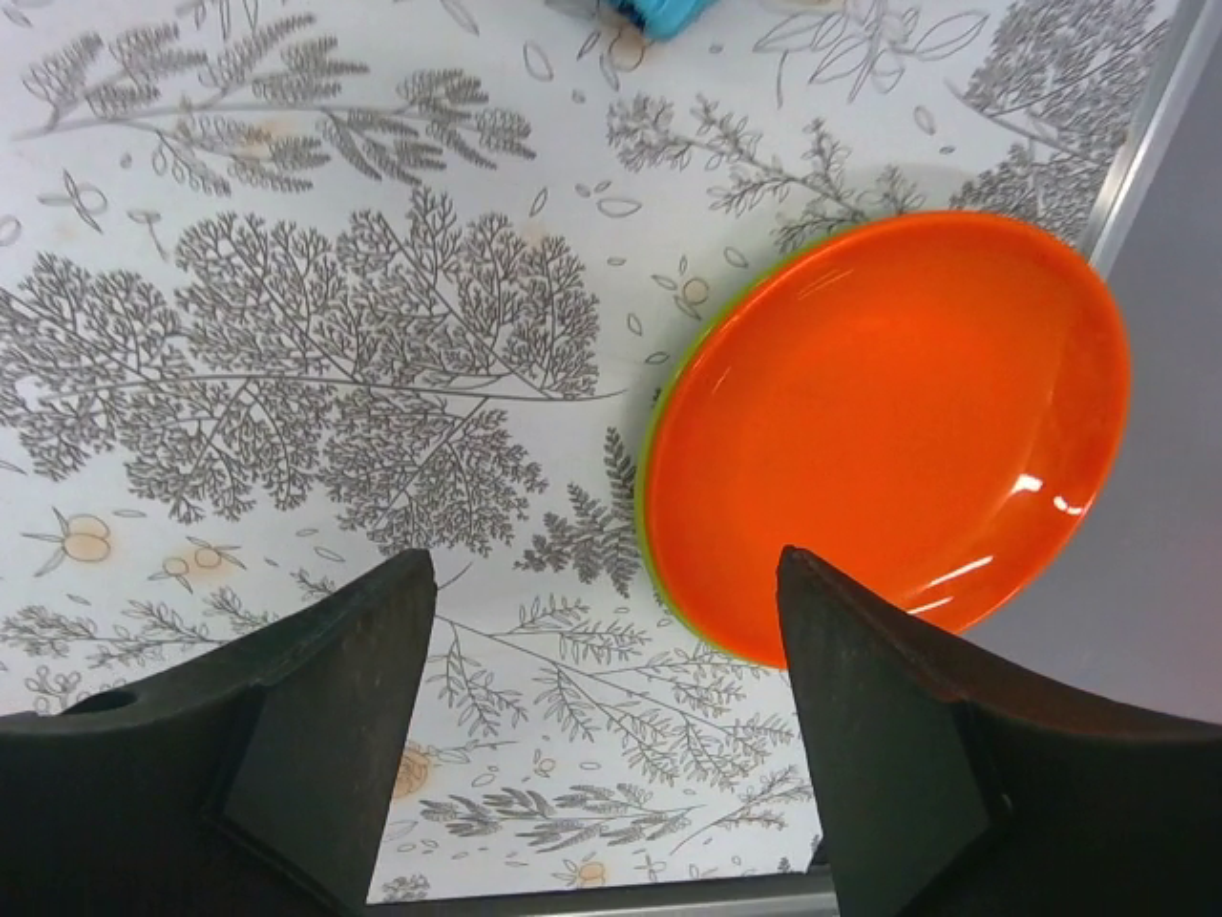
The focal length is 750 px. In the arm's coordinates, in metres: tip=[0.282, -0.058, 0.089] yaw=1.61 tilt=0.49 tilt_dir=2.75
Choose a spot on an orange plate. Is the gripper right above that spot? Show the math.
Orange plate: at (902, 411)
Where the gripper would land: (549, 424)
Gap right in the image ≈ 0.105 m
Gap up in the image ≈ 0.000 m
Image right, in the arm's axes = (cos(yaw), sin(yaw)) = (cos(1.61), sin(1.61)) = (-0.039, 0.999)
Image up, in the arm's axes = (-sin(yaw), cos(yaw)) = (-0.999, -0.039)
Move = gap right × image right + gap up × image up = 0.105 × (-0.039, 0.999) + 0.000 × (-0.999, -0.039) = (-0.004, 0.105) m
Goal = tip + move = (0.282, -0.058) + (-0.004, 0.105) = (0.278, 0.047) m
Distance to move = √((-0.004)² + 0.105²) = 0.105 m
Lined up (within 0.02 m)? 0.105 ≥ 0.02, so no
